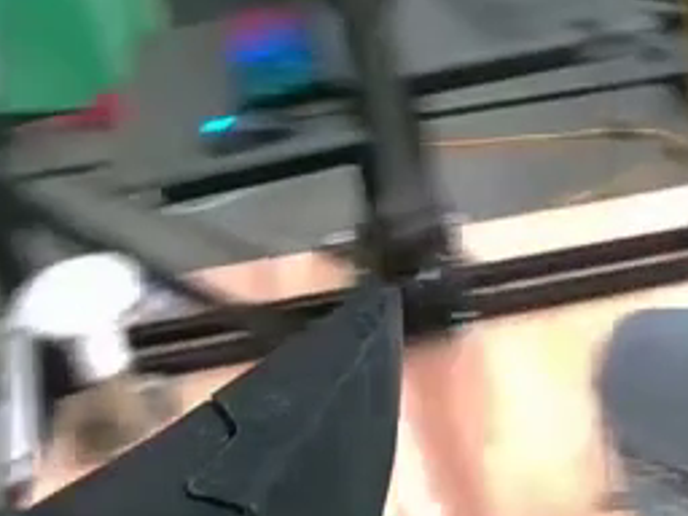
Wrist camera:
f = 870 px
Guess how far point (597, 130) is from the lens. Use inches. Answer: approximately 113.6 in
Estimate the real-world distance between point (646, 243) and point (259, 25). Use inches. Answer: approximately 28.7 in
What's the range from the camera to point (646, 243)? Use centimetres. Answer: approximately 94.0 cm
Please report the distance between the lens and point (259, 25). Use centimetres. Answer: approximately 137.3 cm
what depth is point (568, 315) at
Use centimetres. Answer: approximately 88.3 cm
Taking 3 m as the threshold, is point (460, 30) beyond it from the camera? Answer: no
